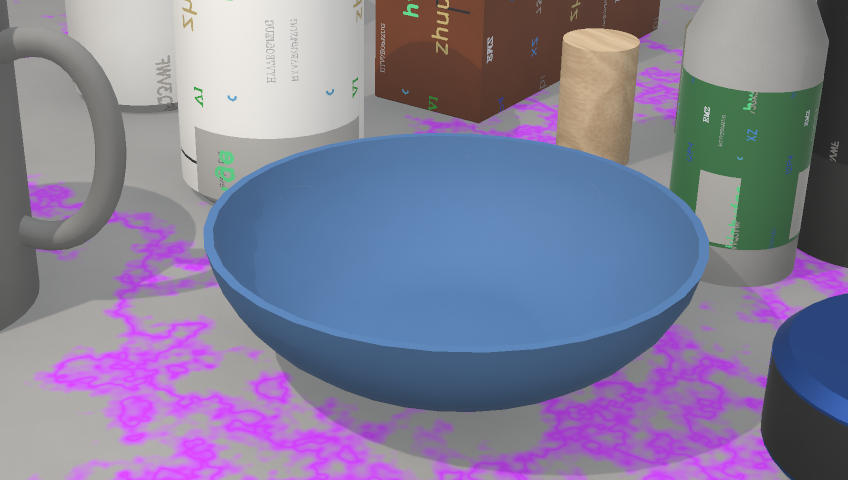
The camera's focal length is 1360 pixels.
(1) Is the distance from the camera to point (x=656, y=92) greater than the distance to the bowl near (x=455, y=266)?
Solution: yes
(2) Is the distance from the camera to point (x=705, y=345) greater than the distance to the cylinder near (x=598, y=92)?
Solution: no
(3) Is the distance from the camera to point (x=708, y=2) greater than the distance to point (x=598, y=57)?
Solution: no
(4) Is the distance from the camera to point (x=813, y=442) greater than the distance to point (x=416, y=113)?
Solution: no
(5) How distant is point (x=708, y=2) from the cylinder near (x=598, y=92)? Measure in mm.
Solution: 107 mm
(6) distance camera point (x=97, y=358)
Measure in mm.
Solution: 438 mm
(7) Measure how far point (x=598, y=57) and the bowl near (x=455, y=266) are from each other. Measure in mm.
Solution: 129 mm
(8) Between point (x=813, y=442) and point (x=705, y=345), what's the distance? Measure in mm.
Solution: 89 mm
